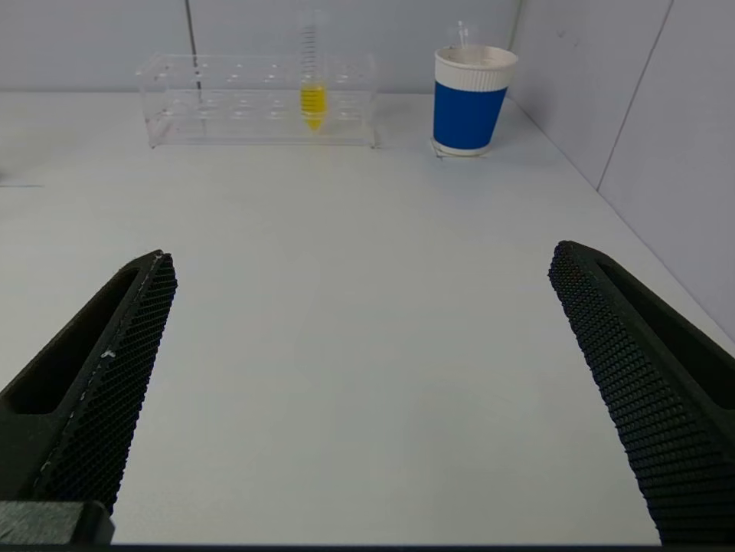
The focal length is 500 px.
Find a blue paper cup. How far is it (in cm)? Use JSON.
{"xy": [475, 67], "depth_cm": 44.1}
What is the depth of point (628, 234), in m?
0.40
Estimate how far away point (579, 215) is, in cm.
41.7
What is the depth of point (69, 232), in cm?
39.1
